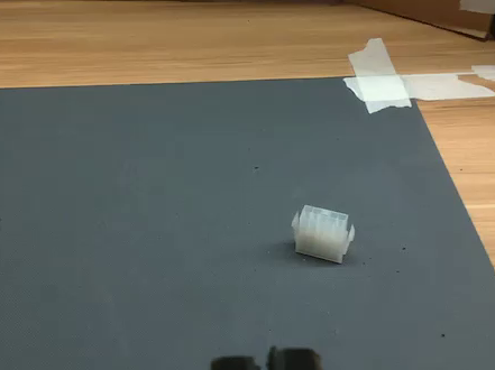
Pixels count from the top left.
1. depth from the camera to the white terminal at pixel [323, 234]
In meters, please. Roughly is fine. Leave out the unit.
0.34
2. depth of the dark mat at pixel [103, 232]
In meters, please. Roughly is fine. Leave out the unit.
0.36
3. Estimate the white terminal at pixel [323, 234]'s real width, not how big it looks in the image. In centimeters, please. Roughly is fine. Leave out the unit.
3
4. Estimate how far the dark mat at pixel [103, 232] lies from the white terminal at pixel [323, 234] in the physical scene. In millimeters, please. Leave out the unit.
117
